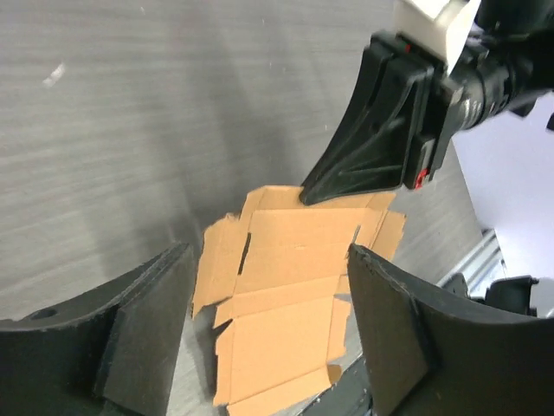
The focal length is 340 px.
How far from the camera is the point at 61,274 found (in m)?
0.247

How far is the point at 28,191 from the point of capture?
243 millimetres

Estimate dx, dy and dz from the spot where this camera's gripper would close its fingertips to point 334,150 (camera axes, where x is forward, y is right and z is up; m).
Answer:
(0.104, 0.046, 0.062)

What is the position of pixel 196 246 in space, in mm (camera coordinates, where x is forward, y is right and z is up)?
(316, -75, -34)

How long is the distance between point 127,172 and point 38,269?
0.099 meters

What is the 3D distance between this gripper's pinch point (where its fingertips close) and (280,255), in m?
0.144

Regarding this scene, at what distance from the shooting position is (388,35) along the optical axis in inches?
8.88

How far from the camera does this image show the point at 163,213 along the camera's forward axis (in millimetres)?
301

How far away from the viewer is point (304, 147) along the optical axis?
1.395 ft

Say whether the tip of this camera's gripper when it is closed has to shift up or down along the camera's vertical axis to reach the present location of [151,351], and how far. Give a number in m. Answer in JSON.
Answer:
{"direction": "down", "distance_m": 0.023}

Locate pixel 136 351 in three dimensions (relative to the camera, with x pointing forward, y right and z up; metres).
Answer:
(0.088, -0.037, -0.037)

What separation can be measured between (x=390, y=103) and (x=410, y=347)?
0.170 metres

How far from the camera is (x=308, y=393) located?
351 millimetres

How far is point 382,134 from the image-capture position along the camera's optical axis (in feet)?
0.755

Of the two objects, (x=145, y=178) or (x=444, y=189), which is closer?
(x=145, y=178)

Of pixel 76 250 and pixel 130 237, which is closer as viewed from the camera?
pixel 76 250

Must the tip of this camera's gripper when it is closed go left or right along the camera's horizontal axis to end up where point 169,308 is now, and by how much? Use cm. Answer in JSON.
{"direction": "left", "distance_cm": 3.3}

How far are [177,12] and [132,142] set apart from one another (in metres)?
0.155

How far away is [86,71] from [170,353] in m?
0.265

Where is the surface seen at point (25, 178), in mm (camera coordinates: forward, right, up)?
(244, -183, 23)

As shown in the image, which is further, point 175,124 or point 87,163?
point 175,124

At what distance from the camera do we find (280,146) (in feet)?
1.316

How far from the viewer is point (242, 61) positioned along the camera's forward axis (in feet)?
1.275

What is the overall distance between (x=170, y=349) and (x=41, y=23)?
29.0cm

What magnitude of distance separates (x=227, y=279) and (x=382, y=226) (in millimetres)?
167

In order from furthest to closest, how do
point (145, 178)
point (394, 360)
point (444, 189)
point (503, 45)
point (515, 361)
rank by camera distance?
point (444, 189), point (145, 178), point (503, 45), point (394, 360), point (515, 361)

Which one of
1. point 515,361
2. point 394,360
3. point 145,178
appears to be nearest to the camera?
point 515,361
